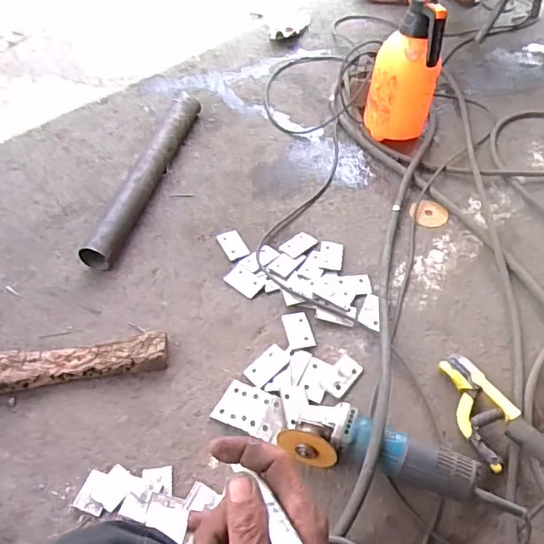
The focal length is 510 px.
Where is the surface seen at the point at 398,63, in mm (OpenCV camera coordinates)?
(257, -424, 1047)

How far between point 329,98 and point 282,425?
2.823 feet

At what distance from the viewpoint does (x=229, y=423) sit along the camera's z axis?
0.754 meters

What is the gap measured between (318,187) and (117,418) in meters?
0.615

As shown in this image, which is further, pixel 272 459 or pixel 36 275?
pixel 36 275

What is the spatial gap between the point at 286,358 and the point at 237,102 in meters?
0.765

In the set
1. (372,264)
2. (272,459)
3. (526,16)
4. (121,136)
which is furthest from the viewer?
(526,16)

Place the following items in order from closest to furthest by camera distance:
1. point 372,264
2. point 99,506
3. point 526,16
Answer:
point 99,506 → point 372,264 → point 526,16

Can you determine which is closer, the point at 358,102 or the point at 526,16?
the point at 358,102

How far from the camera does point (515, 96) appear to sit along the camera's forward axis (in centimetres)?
129.6

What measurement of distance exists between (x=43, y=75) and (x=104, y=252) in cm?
78.6

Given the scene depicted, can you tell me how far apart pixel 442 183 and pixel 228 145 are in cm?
48.6

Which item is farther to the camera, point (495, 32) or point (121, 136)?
point (495, 32)

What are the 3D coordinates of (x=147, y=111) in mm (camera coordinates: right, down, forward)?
(-315, -406, 1302)

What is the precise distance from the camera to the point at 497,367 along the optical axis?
83.1 centimetres

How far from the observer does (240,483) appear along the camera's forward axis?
307 millimetres

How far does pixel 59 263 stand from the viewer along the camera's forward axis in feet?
3.201

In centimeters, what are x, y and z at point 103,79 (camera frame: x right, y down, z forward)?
(-46.2, -52.9, 141.4)

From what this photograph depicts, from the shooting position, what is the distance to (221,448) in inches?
12.85

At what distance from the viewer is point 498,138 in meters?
1.183

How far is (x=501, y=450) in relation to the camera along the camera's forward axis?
76.6 centimetres

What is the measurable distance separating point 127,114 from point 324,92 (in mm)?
503

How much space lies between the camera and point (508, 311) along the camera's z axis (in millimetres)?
891
